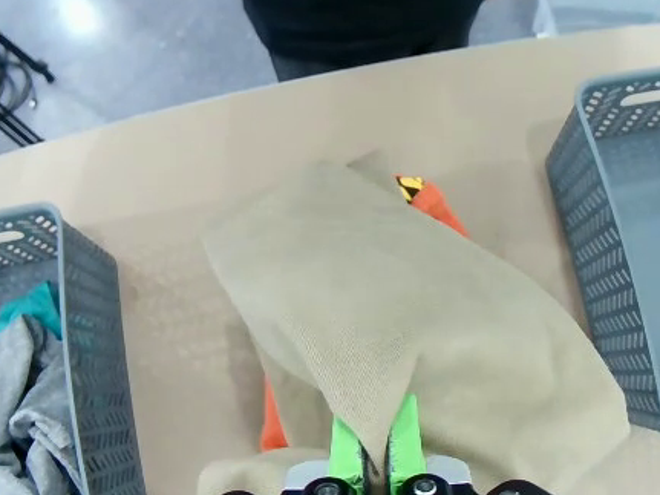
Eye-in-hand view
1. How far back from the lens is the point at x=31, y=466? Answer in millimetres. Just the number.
362
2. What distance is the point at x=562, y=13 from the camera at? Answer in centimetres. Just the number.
145.0
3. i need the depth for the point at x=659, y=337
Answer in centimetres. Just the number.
47.3
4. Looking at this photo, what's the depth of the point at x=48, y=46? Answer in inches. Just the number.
63.4
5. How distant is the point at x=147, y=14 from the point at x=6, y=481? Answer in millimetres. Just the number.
1596
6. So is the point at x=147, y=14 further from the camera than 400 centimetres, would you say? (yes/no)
no
